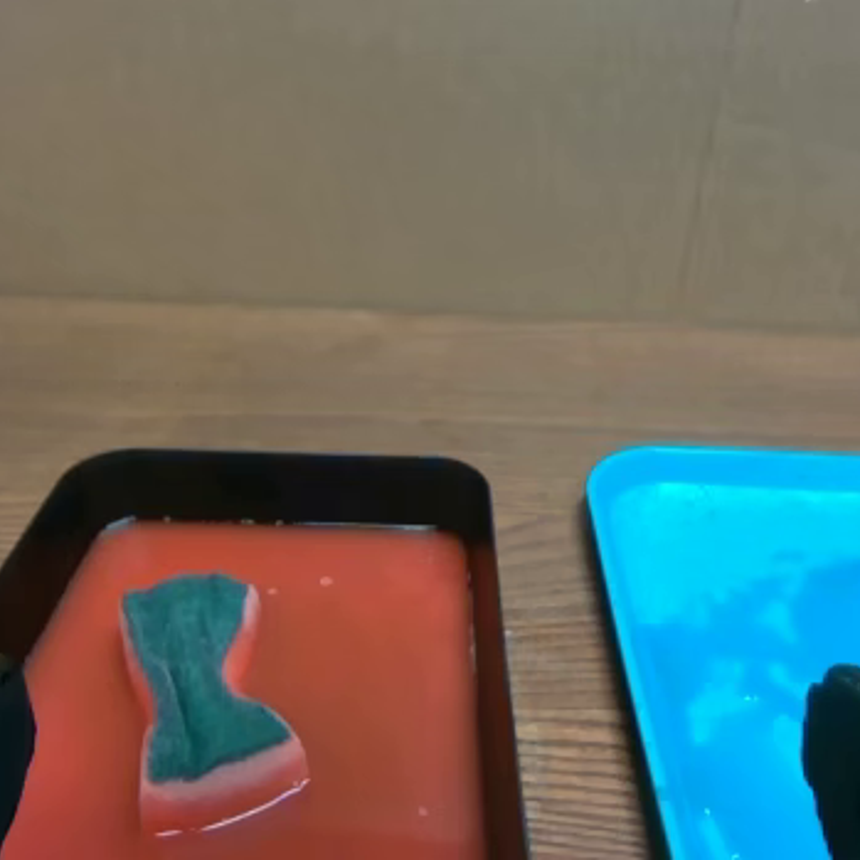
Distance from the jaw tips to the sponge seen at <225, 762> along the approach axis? 10 centimeters.
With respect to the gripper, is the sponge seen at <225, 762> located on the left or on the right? Going by the photo, left.
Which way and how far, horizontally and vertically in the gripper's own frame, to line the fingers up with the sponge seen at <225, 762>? The gripper should go 6 centimeters to the left and 13 centimeters down.
